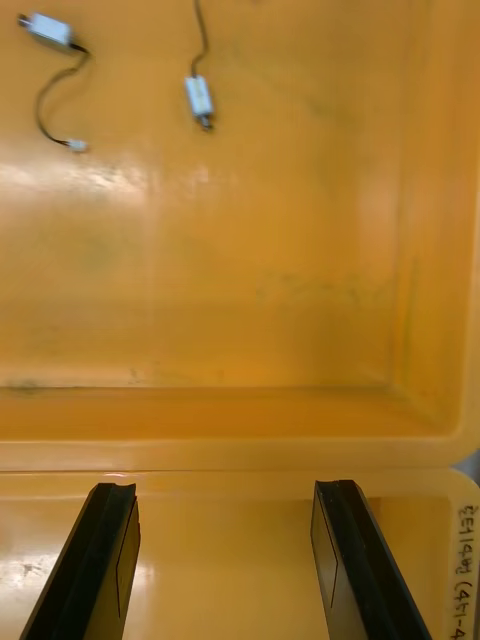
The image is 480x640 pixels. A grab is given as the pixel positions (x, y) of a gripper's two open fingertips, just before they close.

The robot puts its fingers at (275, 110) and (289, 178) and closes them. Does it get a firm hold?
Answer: No

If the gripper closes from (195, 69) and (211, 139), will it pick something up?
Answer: Yes

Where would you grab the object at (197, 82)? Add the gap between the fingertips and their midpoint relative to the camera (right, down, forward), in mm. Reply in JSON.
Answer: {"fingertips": [[172, 111], [228, 98]], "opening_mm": 33, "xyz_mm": [-17, -117, 223]}

